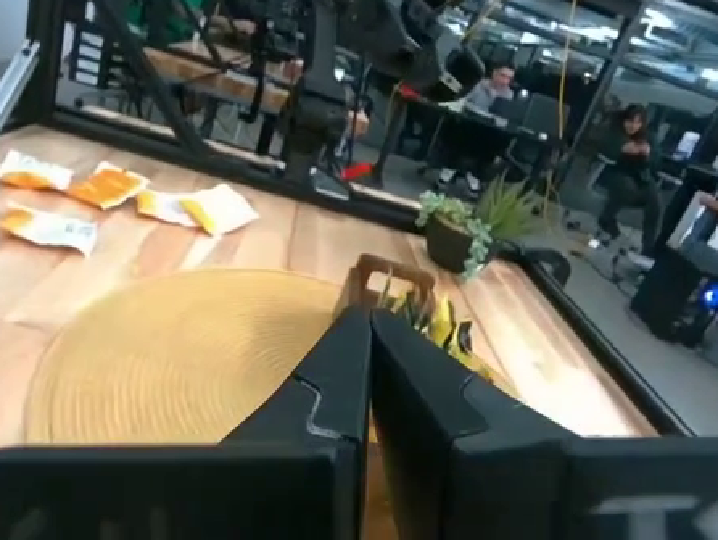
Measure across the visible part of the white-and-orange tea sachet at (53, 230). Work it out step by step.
True size ≈ 8.0 cm
Opposite edges: (0, 218), (95, 240)
Size in pixels = √((95 − 0)² + (240 − 218)²) = 98 px
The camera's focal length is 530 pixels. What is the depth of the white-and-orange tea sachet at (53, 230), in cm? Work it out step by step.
Distance = focal length × true size / size in pixels = 530 × 8.0 / 98 = 43.3 cm
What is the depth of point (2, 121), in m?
0.637
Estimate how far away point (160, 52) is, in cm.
168.1
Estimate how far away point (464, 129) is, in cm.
387.8
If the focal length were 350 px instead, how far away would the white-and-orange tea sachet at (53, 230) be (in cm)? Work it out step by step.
Distance = focal length × true size / size in pixels = 350 × 8.0 / 98 = 28.6 cm
